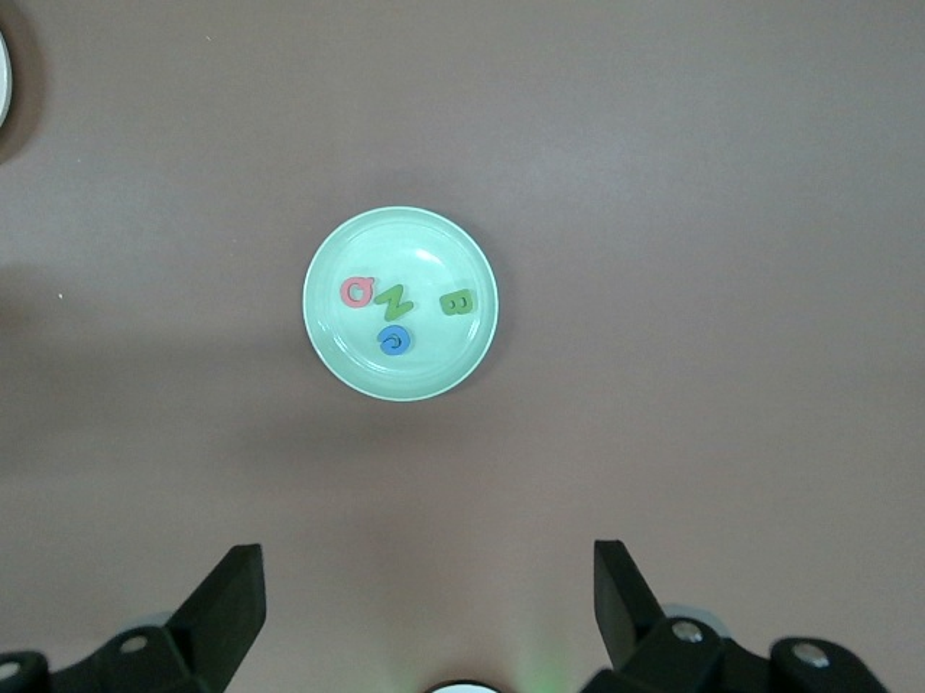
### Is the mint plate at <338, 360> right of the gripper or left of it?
left

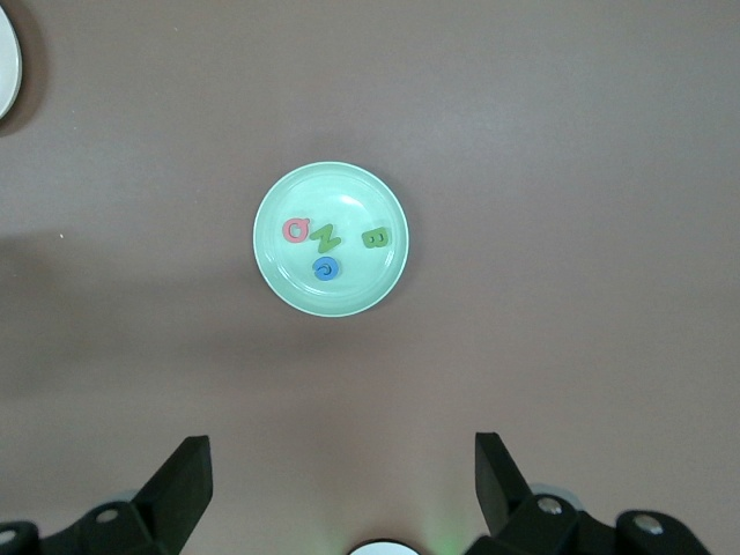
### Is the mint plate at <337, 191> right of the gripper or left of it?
left

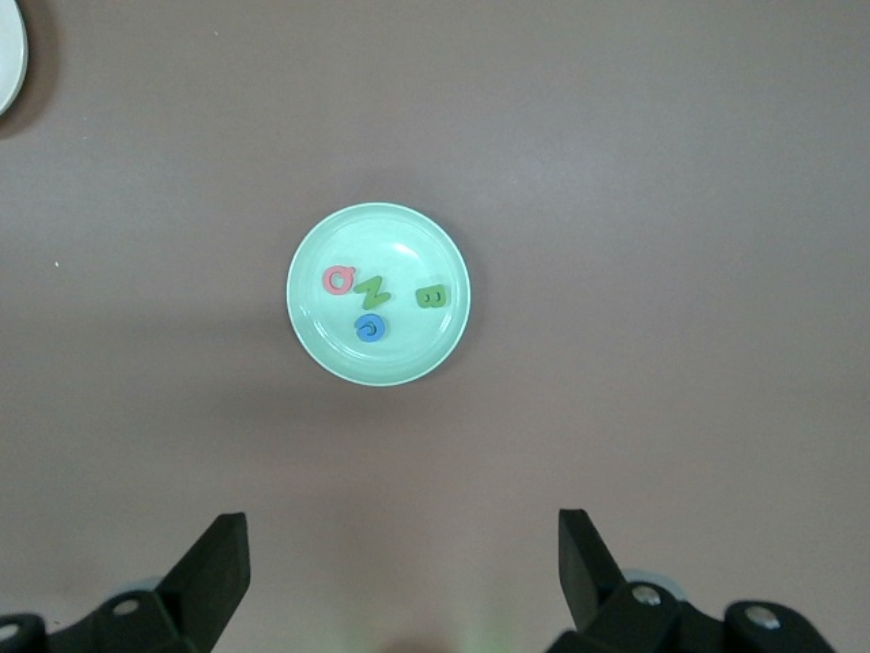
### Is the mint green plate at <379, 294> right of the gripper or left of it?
left

